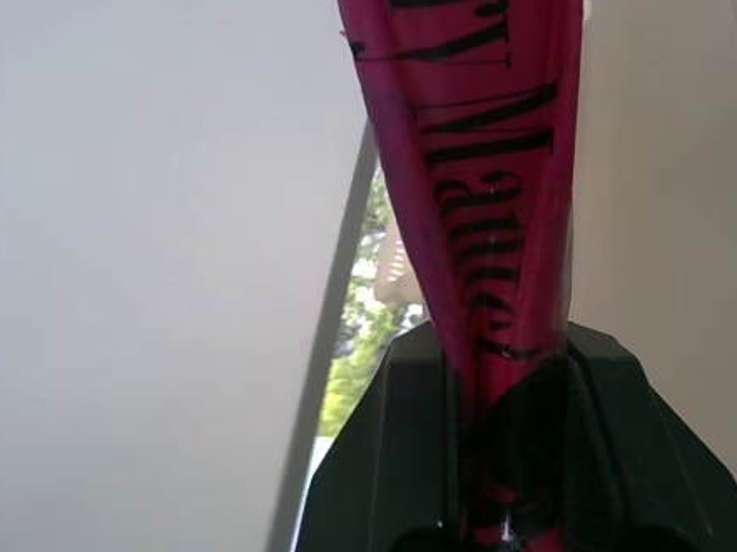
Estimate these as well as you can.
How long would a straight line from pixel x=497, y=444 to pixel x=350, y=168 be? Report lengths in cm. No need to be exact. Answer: 76 centimetres
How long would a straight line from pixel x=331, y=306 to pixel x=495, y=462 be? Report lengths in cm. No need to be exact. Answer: 71 centimetres
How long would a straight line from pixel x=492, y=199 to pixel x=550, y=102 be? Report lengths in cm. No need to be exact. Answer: 1 centimetre
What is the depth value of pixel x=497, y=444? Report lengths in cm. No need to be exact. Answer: 7 centimetres
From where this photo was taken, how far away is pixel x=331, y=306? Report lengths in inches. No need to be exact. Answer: 31 inches
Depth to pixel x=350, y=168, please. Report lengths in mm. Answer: 813 millimetres
